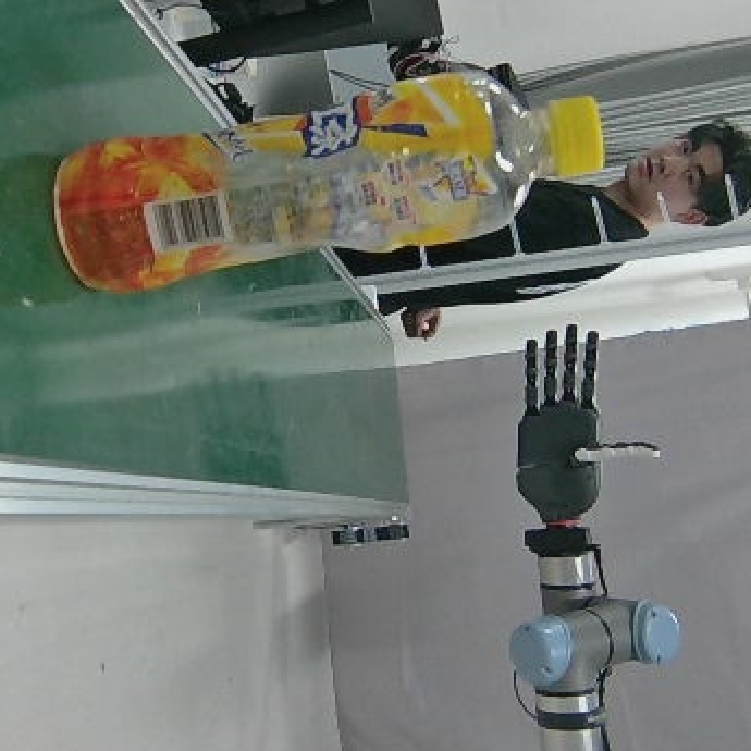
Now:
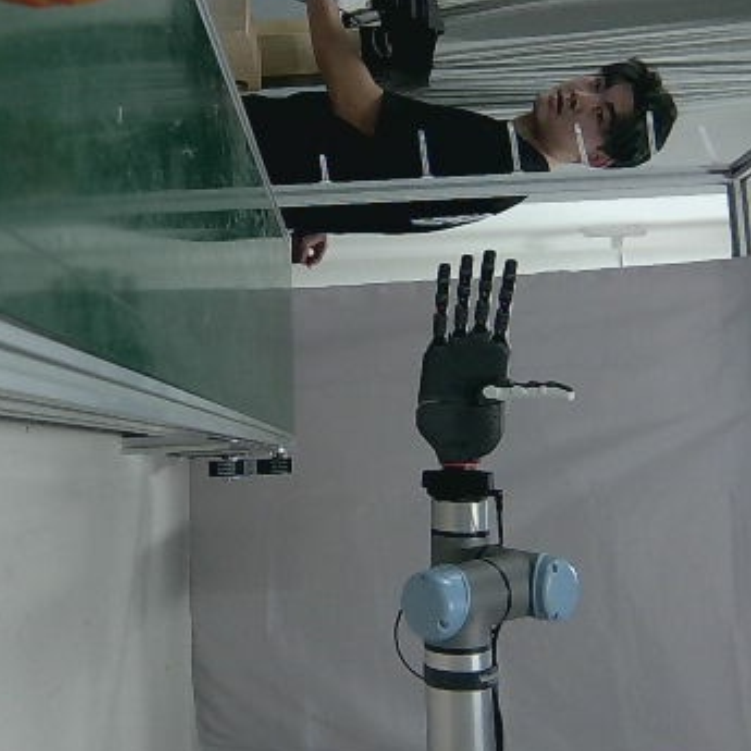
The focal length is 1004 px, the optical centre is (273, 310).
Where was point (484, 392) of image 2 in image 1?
[576, 455]
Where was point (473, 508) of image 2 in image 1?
[576, 562]
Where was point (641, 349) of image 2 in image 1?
[740, 399]
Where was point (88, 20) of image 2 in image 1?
hidden
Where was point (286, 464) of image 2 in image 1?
[403, 530]
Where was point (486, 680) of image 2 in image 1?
[593, 720]
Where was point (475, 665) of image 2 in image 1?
[582, 706]
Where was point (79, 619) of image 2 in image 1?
[223, 675]
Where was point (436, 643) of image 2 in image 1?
[544, 687]
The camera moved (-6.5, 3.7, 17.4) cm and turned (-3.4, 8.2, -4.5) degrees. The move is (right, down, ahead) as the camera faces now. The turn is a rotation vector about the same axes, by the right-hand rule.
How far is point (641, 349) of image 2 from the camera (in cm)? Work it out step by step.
In image 1: (740, 399)
Lens distortion: small
Without the rotation = (740, 399) rotated by (3.4, -8.2, 4.5) degrees = (568, 365)
Parallax in x = 568 - 641 = -73 px
Pixels from centre = 568 - 273 = 295 px
Depth = (focal length * move right - pixels from centre * move ahead) / parallax = (1004 * (-6.5) - 295 * 17.4) / (-73) = (-6526 - 5133) / (-73) = -11659 / (-73) = 159.7 cm
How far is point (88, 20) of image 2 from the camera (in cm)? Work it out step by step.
In image 1: hidden, so can't triangulate
Depth by eye: about 37.2 cm
